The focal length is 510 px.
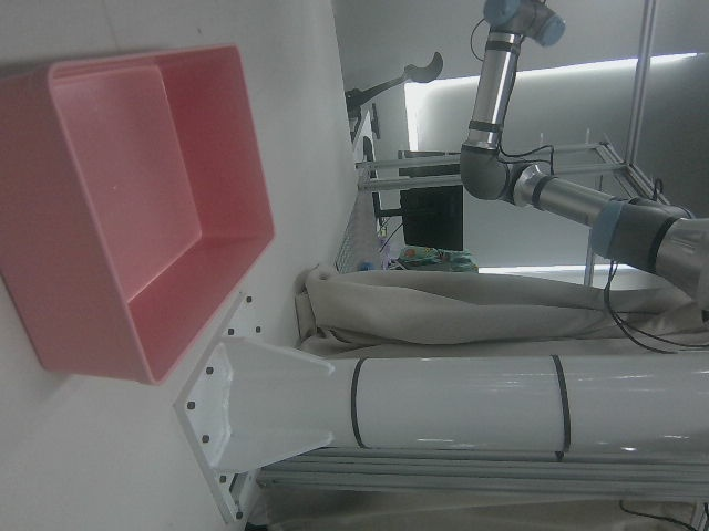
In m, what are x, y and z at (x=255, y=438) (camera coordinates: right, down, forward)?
(-0.138, 0.238, 0.693)

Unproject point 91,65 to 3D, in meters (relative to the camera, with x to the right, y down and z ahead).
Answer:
(-0.186, -0.138, 0.357)

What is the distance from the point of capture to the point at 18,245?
358 millimetres

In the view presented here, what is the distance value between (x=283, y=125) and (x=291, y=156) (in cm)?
7.4

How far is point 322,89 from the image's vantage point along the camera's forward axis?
1408 mm

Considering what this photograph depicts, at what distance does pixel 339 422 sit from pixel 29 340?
38.8 cm

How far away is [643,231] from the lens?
36.94 inches

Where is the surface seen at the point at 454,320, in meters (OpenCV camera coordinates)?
(0.197, 0.116, 1.031)

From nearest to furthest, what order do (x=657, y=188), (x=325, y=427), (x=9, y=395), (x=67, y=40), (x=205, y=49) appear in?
(x=9, y=395)
(x=67, y=40)
(x=205, y=49)
(x=325, y=427)
(x=657, y=188)

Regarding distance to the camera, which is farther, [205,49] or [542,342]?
[542,342]

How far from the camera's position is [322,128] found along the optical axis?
138.8 centimetres

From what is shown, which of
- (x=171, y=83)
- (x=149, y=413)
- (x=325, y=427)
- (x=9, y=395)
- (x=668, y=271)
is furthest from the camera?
(x=668, y=271)

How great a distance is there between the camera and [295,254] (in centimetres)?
108.9

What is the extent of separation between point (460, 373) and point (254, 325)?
337mm

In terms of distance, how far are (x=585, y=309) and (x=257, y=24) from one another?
85.7 centimetres

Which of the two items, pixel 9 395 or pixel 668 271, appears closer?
pixel 9 395

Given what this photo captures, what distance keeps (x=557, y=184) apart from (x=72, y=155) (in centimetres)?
116.5

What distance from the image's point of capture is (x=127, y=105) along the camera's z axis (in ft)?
1.766

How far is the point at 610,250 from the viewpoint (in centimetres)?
99.6

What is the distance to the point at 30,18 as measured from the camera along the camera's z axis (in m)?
0.414

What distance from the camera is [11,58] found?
0.394m

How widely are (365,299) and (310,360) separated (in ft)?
1.153

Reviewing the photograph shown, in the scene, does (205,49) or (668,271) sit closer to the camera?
(205,49)
